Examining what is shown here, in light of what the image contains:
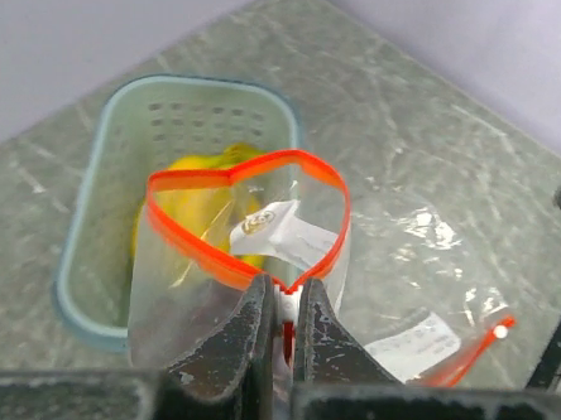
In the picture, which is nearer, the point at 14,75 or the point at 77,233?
the point at 77,233

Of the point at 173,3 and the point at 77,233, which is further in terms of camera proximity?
the point at 173,3

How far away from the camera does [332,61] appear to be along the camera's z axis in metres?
0.842

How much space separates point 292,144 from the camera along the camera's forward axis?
0.502 m

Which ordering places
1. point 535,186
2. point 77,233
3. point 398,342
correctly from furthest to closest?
point 535,186 → point 398,342 → point 77,233

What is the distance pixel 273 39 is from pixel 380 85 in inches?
7.80

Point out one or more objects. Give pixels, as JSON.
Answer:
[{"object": "bananas", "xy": [206, 211]}]

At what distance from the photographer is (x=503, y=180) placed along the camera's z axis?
744 mm

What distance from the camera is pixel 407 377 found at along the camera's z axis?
0.511 m

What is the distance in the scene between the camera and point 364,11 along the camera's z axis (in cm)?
94.5

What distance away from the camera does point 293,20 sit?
0.887 metres

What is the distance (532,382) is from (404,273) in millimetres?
203

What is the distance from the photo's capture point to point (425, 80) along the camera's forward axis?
0.850 m

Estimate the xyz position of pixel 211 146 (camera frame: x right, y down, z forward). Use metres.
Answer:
(-0.080, -0.074, 0.596)

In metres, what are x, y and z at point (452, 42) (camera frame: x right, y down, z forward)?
(0.301, -0.293, 0.852)

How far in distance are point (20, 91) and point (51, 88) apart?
0.141ft

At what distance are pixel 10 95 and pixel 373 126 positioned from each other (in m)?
0.499

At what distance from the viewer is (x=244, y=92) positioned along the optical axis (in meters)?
0.535
